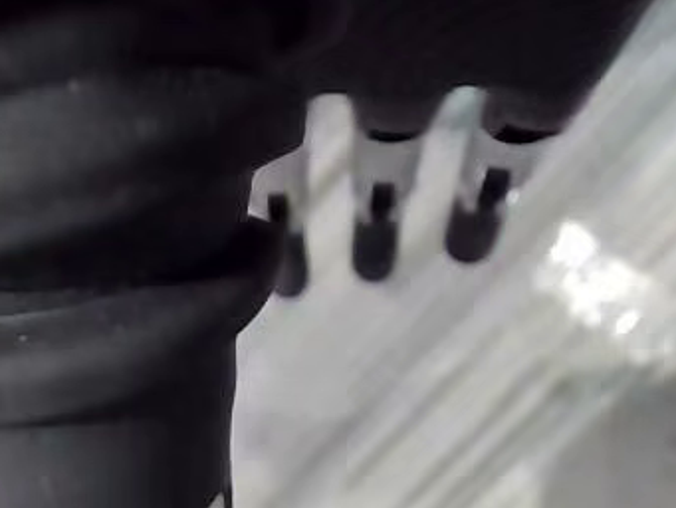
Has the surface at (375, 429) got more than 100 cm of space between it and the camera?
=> no
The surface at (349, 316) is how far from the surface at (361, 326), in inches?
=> 0.6 in or so.
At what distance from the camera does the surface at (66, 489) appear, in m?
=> 0.058 m.
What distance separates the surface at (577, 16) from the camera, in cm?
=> Depth: 9.1 cm.
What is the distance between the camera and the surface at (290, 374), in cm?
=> Looks like 58.9 cm.
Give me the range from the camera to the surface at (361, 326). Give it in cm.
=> The camera is 58.2 cm from the surface at (361, 326).
